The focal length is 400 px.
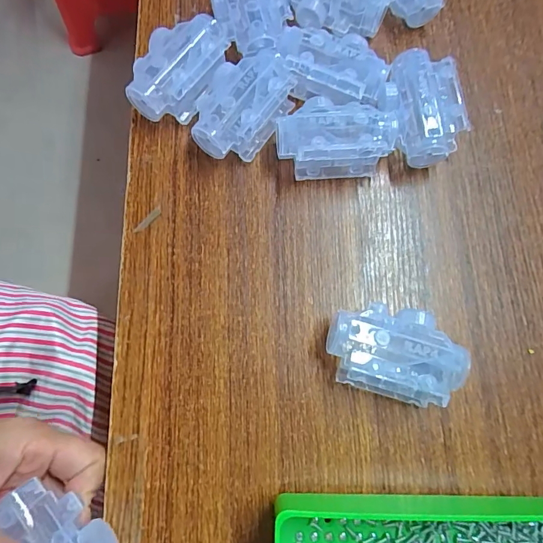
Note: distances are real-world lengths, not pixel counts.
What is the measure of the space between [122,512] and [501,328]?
228mm

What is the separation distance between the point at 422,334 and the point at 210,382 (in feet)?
0.377

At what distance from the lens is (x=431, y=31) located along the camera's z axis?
27.9 centimetres

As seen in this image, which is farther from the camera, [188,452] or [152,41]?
[152,41]

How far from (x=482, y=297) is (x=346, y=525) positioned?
0.146m

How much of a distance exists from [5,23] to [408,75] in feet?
4.406

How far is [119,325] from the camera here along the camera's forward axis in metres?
0.221

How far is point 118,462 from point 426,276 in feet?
0.654

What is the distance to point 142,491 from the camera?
0.667ft

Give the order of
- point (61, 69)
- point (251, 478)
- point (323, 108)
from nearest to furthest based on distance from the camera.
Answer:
point (251, 478)
point (323, 108)
point (61, 69)

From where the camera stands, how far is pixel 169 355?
220 millimetres

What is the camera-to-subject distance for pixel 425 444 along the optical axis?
0.215 metres

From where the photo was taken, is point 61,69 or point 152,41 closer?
point 152,41

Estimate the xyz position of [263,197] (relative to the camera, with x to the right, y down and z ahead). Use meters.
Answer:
(-0.005, -0.045, 0.245)

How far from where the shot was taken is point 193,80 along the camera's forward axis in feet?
0.760

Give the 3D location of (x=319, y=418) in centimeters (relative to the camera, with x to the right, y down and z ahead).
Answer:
(2.6, 7.9, 21.6)

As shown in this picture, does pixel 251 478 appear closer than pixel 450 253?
Yes

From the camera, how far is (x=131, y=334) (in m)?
0.222

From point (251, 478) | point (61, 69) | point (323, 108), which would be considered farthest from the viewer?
point (61, 69)

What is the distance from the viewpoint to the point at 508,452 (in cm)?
21.6

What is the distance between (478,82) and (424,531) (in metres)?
0.272

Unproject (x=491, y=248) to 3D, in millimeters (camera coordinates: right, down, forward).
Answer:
(134, -14, 244)

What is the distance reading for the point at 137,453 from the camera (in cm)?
20.7
